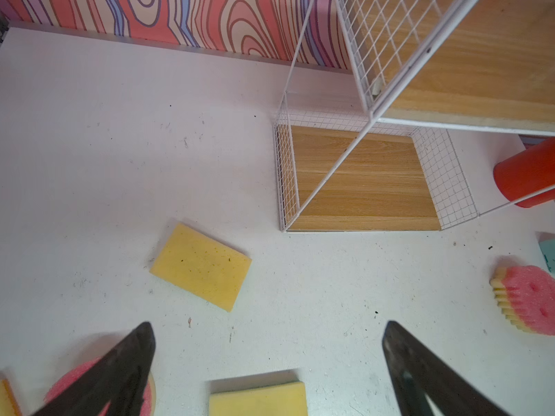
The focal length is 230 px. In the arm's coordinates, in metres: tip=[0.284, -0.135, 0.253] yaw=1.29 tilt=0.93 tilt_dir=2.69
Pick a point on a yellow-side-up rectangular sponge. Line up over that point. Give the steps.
Yellow-side-up rectangular sponge: pixel (257, 398)
Going straight down, the gripper lands at: (226, 325)
Gap right in the image ≈ 0.039 m
Gap up in the image ≈ -0.070 m
Image right, in the arm's axes = (cos(yaw), sin(yaw)) = (cos(1.29), sin(1.29)) = (0.277, 0.961)
Image up, in the arm's axes = (-sin(yaw), cos(yaw)) = (-0.961, 0.277)
Move = gap right × image right + gap up × image up = 0.039 × (0.277, 0.961) + (-0.070) × (-0.961, 0.277) = (0.078, 0.018) m
Target = tip + move = (0.284, -0.135) + (0.078, 0.018) = (0.362, -0.117) m
Distance to move = √(0.078² + 0.018²) = 0.080 m
Lined up to begin with (within 0.02 m)? 0.080 ≥ 0.02, so no
